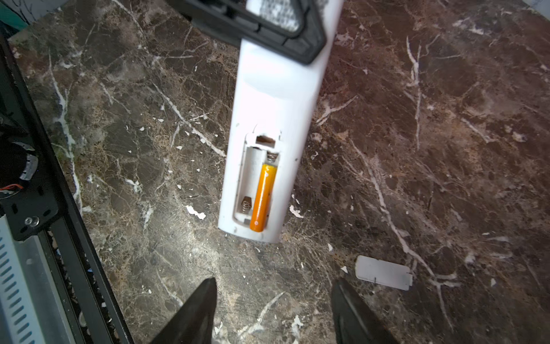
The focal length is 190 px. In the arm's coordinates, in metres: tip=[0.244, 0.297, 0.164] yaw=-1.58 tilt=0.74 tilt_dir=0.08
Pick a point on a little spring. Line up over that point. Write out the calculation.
Little spring: at (244, 205)
Where the gripper would land: (280, 255)
Error right in the image ≈ -0.021 m
Error up in the image ≈ 0.043 m
Image right, in the arm's axes = (cos(yaw), sin(yaw)) = (cos(-1.58), sin(-1.58)) = (-0.009, -1.000)
Image up, in the arm's axes = (-sin(yaw), cos(yaw)) = (1.000, -0.009)
Move = error right × image right + error up × image up = -0.021 × (-0.009, -1.000) + 0.043 × (1.000, -0.009) = (0.043, 0.021) m
New position = tip + move = (0.244, 0.297) + (0.043, 0.021) = (0.287, 0.318) m
Length of the move = √(0.043² + 0.021²) = 0.048 m
Lined up already (within 0.02 m)? 0.048 ≥ 0.02, so no
